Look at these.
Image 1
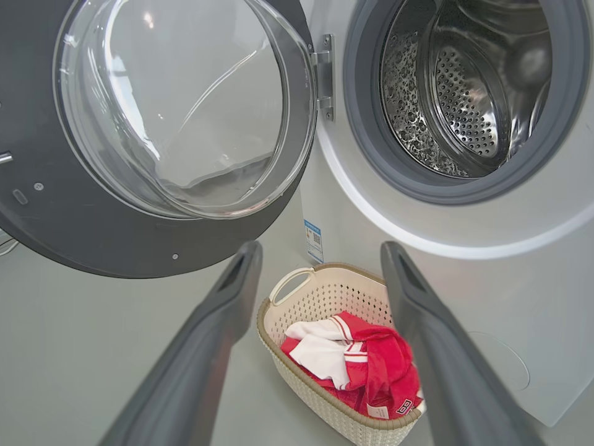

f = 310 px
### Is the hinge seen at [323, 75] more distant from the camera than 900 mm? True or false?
false

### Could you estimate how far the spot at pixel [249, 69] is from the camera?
397 mm

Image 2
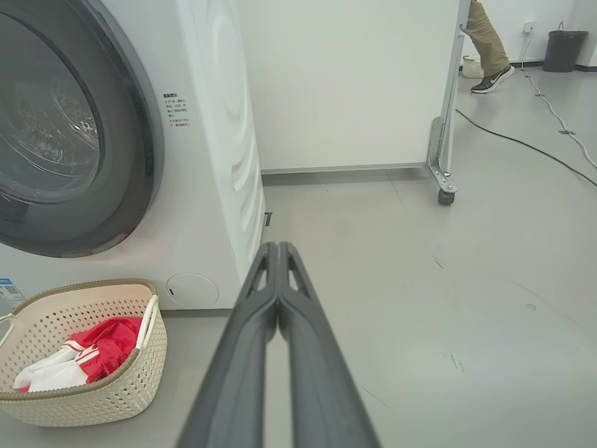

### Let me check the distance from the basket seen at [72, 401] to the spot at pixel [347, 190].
985 mm

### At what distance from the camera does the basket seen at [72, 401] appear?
405 mm

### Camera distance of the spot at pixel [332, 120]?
1036 mm

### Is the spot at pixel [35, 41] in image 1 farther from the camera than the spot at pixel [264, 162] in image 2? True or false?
false

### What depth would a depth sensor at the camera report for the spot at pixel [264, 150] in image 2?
1102 mm

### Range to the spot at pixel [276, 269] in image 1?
846 mm

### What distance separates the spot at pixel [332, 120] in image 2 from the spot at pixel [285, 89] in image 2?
176 mm

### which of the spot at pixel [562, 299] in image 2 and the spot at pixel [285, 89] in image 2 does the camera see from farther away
the spot at pixel [285, 89] in image 2

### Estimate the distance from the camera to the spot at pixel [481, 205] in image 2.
986 mm

